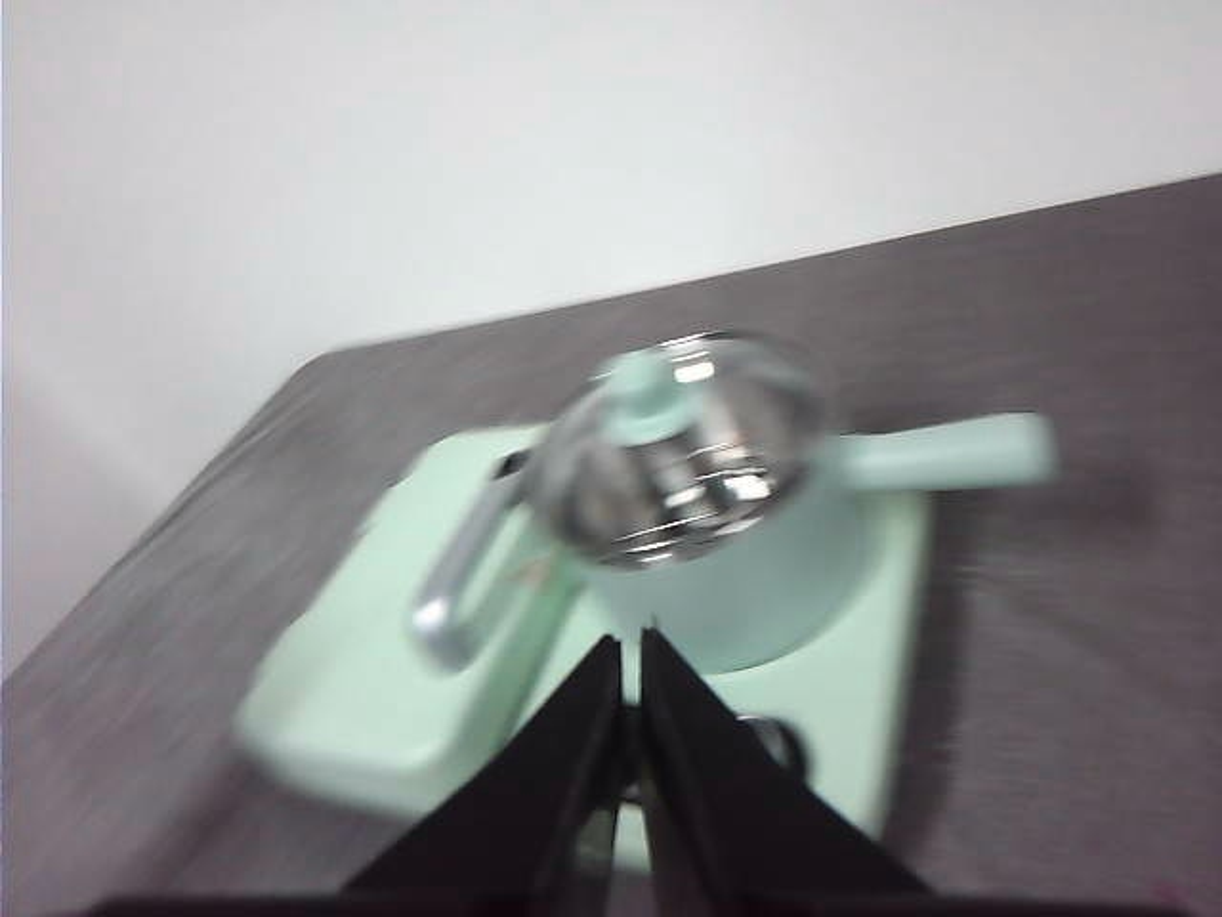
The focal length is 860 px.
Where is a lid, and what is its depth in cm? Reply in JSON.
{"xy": [694, 430], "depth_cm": 40.0}
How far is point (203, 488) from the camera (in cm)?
95.0
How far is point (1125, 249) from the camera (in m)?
0.61
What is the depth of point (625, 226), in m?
0.83
